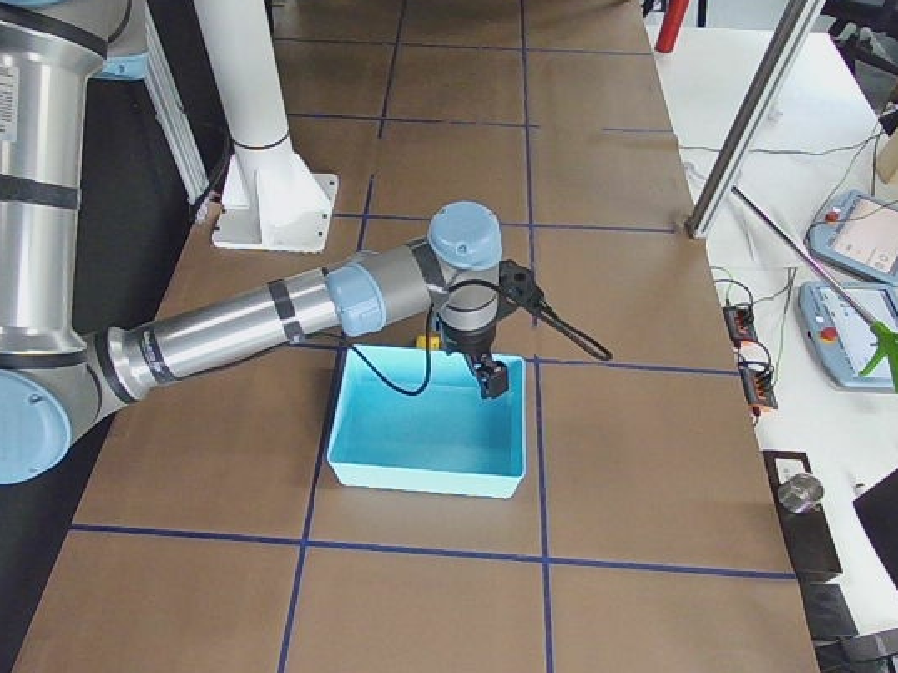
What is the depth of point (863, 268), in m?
1.504
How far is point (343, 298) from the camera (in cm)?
63.5
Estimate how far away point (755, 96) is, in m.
1.168
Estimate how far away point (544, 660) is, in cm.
92.0
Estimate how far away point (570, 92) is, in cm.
178.8
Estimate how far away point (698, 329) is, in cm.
128.3
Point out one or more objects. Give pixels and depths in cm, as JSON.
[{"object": "aluminium frame post", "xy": [800, 14], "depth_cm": 103.0}, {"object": "metal cup", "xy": [800, 493], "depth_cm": 108.3}, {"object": "red cylinder", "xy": [676, 4], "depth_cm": 199.8}, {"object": "turquoise plastic bin", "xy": [446, 438], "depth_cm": 112.9}]
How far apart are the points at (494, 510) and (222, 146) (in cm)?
96.4
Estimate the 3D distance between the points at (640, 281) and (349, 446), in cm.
74.2
